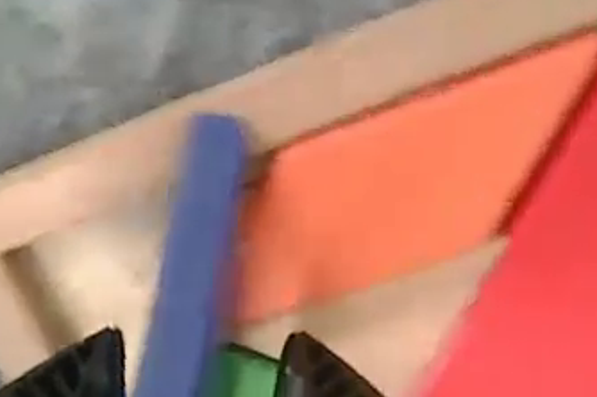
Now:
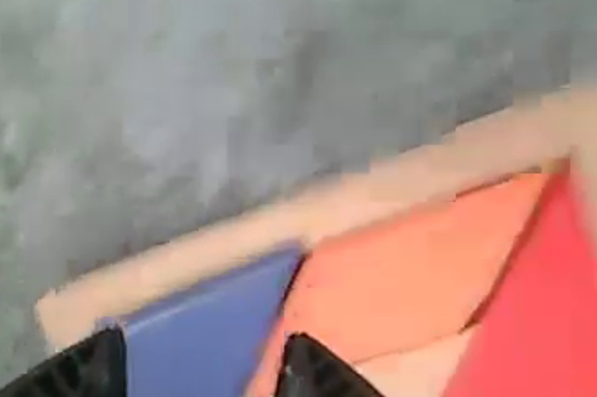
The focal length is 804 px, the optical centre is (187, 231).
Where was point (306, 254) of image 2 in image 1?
[279, 153]
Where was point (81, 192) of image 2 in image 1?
out of view
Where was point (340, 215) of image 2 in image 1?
[323, 97]
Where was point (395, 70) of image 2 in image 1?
out of view
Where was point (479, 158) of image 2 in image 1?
[519, 15]
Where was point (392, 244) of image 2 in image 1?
[394, 136]
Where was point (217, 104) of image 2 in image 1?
out of view
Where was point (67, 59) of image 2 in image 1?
out of view
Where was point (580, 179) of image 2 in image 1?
out of view
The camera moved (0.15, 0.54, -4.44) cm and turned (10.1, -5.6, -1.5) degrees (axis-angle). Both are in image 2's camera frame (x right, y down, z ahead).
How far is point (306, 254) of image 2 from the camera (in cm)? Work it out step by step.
In image 1: (279, 153)
Lens distortion: small
Corrected for the turn = (279, 153) rotated by (-10.1, 5.6, 1.5) degrees = (360, 299)
Disparity in x = 360 - 306 = 54 px
Pixels from centre = 360 - 187 = 173 px
Depth = (focal length * move right - pixels from centre * move ahead) / disparity = (804 * 0.15 - 173 * (-4.44)) / 54 = (120.6 - (-768.12)) / 54 = 888.72 / 54 = 16.5 cm
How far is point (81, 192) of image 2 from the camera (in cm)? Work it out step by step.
In image 1: out of view, so can't triangulate
Estimated depth ≈ 17.9 cm
